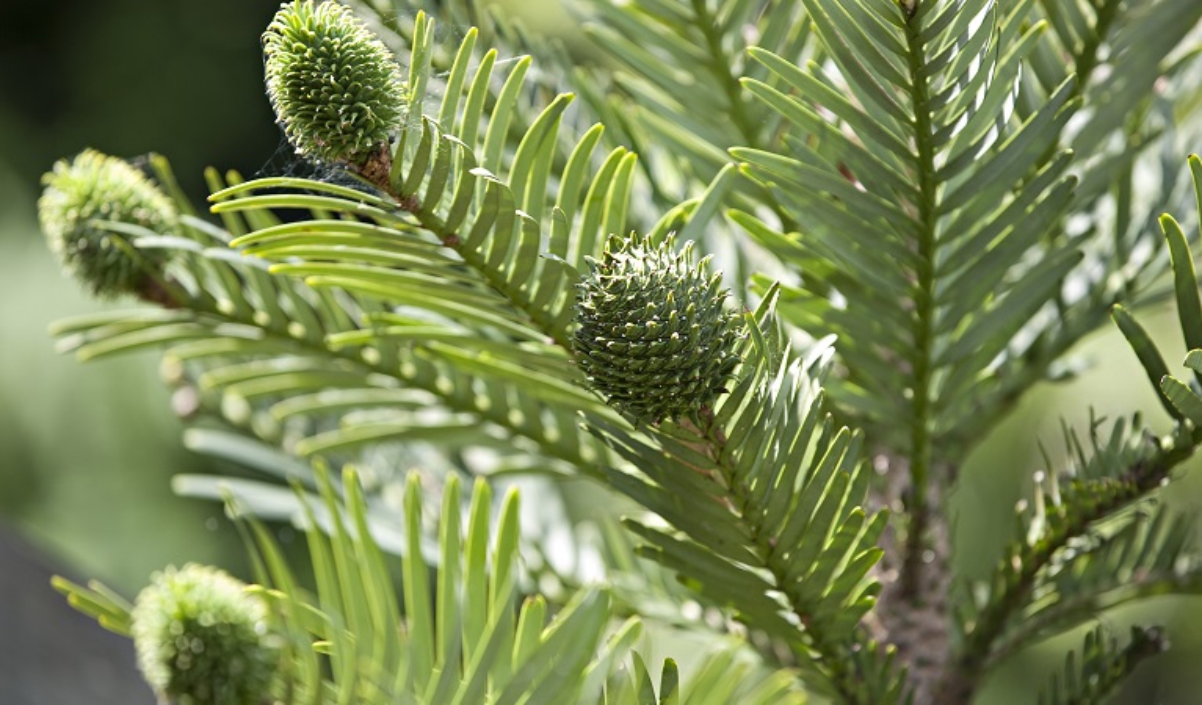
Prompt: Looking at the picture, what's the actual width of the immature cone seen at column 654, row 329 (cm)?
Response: 5.1cm

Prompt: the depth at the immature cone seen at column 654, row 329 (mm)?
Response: 613mm

